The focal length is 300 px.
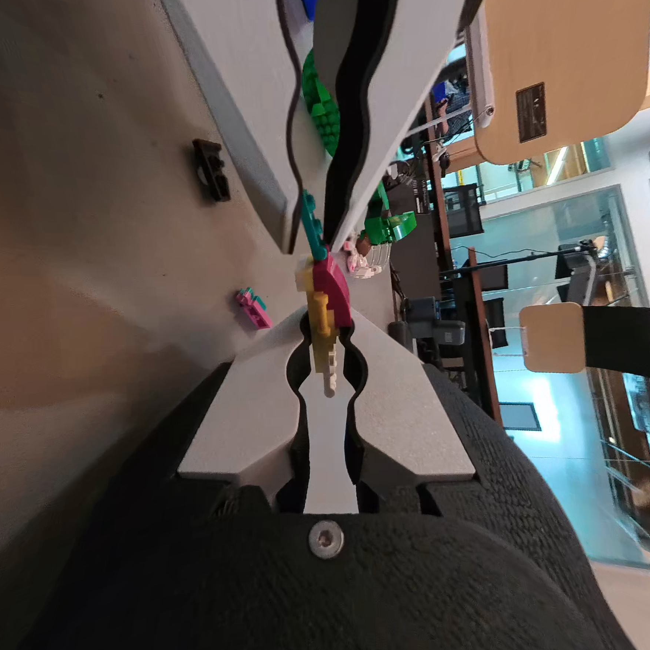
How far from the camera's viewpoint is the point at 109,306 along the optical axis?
0.091 m

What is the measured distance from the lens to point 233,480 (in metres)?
0.063

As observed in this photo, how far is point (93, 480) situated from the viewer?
8.0 cm

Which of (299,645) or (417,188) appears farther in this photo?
(417,188)

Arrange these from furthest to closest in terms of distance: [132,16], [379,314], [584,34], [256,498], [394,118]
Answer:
[584,34] > [379,314] > [132,16] > [394,118] > [256,498]

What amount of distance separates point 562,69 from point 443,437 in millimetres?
621

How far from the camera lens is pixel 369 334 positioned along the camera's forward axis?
11.0 centimetres

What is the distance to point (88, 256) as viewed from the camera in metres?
0.088

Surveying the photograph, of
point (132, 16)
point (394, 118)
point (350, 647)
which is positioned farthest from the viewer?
point (132, 16)

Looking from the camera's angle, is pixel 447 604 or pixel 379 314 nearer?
pixel 447 604

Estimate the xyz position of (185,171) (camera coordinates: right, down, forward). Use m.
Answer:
(-0.057, -0.063, 0.125)

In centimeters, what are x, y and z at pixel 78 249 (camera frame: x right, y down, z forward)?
(-6.9, -2.1, 8.6)

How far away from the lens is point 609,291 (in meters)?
3.386

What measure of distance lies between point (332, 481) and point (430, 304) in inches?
14.06

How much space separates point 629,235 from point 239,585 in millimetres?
4439

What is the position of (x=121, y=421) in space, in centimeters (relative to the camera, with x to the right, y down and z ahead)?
(-6.0, 2.9, 8.9)

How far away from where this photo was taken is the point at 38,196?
79 millimetres

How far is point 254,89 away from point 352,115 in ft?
0.093

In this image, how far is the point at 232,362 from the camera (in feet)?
0.317

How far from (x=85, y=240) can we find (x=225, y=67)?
6.2 cm

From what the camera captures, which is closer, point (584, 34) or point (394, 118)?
point (394, 118)

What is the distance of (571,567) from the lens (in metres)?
0.048

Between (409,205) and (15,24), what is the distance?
589 millimetres
